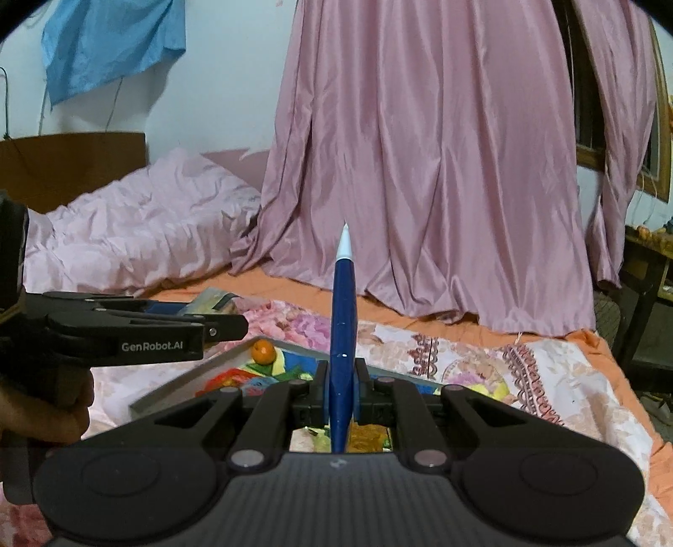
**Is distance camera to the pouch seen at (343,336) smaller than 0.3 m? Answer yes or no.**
yes

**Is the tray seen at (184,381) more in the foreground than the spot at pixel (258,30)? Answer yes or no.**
yes

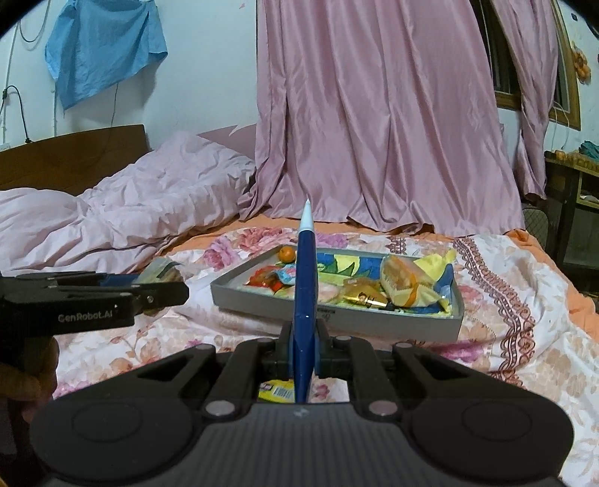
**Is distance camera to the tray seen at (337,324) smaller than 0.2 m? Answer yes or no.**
no

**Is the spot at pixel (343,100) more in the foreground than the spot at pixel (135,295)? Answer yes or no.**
no

